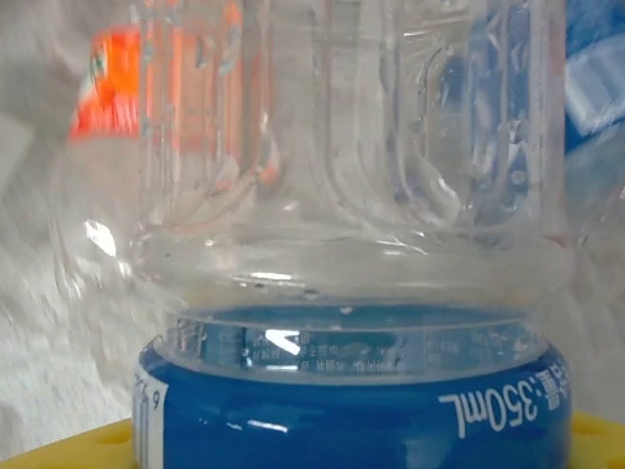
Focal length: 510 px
**Estimate the distance from the camera to pixel (619, 289). Report lengths in millimetres. Format: JSON**
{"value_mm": 168}

**Which is nearer to us in this shot, pixel (580, 5) or pixel (8, 234)? Format: JSON**
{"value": "pixel (580, 5)"}

**what is distance of pixel (59, 199) to the camera
Report lengths in millimetres. Format: JSON**
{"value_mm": 211}

**Looking from the camera, how much further away is pixel (73, 98) than pixel (260, 456) in millimetres? Format: JSON**
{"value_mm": 169}

